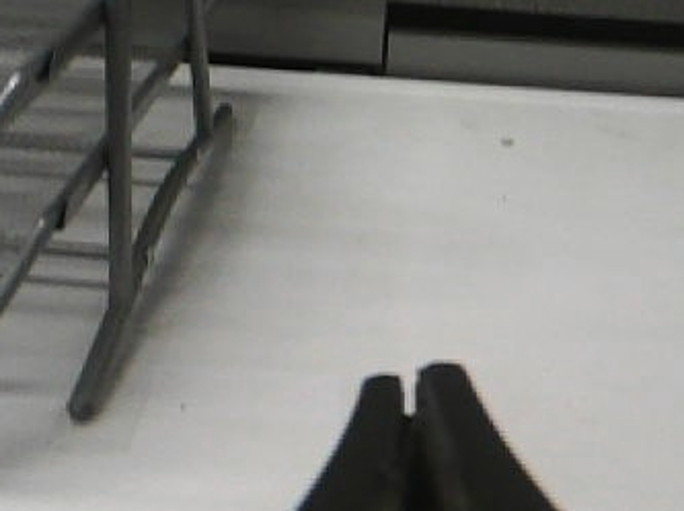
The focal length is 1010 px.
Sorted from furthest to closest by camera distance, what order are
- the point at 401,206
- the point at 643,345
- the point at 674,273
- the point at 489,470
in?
the point at 401,206 > the point at 674,273 > the point at 643,345 > the point at 489,470

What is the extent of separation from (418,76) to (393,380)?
590 millimetres

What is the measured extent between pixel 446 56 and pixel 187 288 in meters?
0.29

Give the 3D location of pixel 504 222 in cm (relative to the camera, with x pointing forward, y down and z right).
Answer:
(53.0, -1.7, 8.6)

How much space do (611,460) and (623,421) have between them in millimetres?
24

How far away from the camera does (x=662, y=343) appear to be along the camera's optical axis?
17.41 inches

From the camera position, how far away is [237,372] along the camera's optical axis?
0.42 m

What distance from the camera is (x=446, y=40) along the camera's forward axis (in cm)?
66.9

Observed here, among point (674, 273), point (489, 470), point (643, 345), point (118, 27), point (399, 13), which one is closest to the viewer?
point (489, 470)

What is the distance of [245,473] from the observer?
0.37 metres

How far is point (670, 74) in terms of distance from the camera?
0.67 meters

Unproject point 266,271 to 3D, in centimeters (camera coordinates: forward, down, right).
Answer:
(48.3, 0.8, -3.6)

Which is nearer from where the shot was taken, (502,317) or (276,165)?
(502,317)

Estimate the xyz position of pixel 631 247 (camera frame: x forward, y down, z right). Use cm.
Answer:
(51.1, -0.4, 14.8)

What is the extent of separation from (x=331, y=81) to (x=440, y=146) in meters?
0.11

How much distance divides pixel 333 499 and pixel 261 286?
15.19 inches

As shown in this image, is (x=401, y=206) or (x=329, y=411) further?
(x=401, y=206)

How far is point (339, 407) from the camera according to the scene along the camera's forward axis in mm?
402

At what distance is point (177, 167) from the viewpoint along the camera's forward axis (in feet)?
1.72

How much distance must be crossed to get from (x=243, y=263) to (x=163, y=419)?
0.11 metres

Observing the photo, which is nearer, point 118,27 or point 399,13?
point 118,27

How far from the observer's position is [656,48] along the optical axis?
66.2 centimetres

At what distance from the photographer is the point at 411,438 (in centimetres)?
9.7
